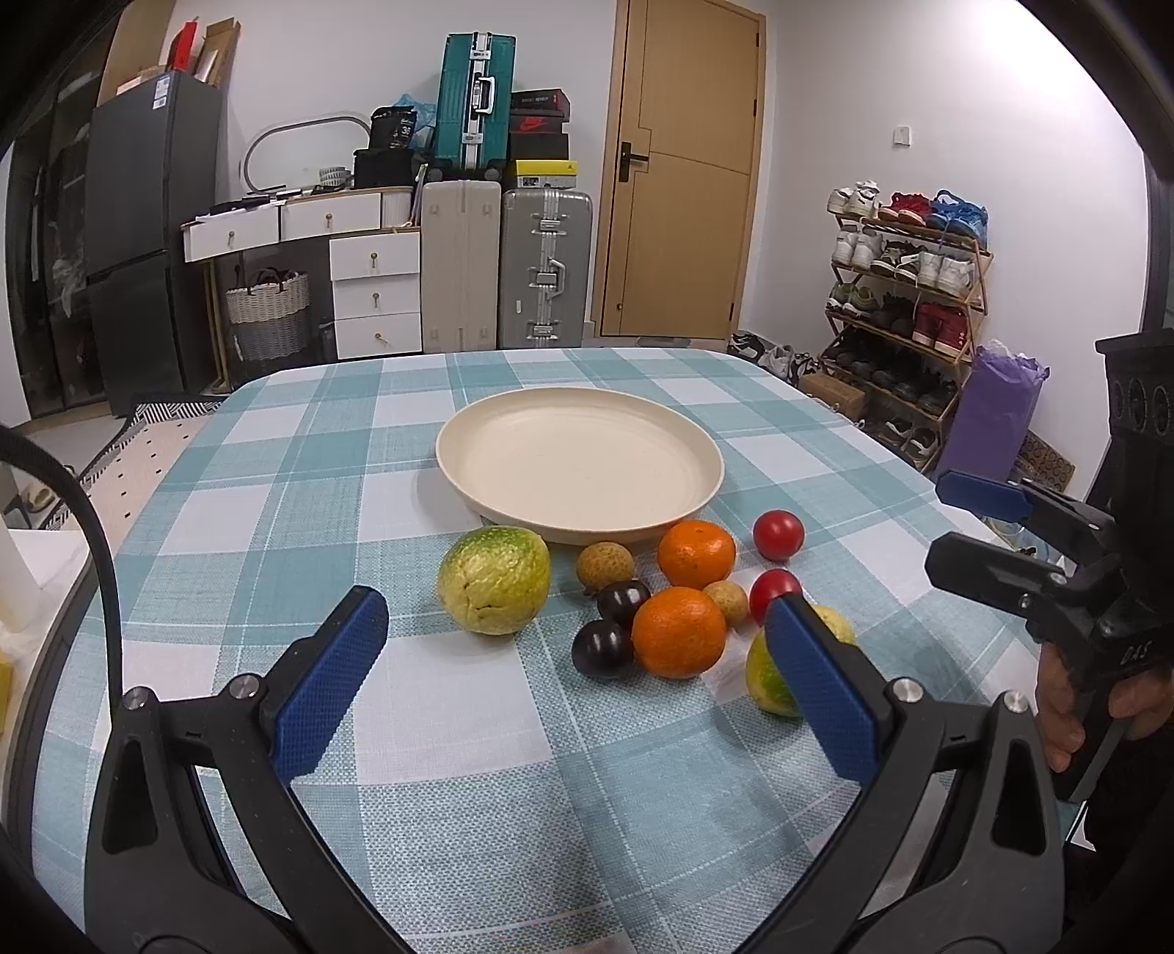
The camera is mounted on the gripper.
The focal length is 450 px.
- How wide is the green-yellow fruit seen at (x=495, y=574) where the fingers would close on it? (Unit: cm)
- roughly 5 centimetres
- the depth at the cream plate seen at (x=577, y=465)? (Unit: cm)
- roughly 33 centimetres
